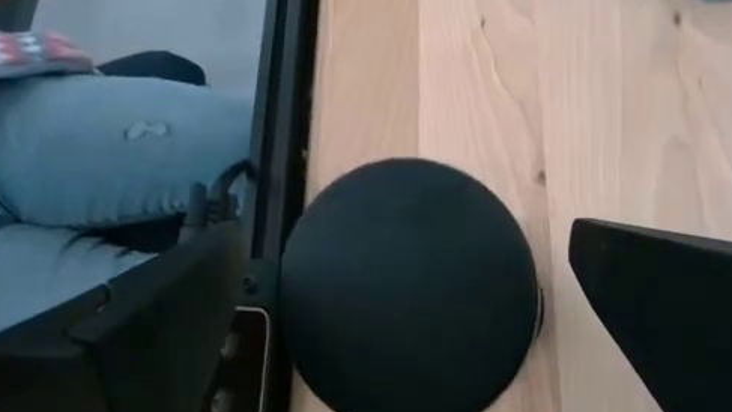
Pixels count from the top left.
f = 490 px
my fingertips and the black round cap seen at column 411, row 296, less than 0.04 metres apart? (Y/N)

Y

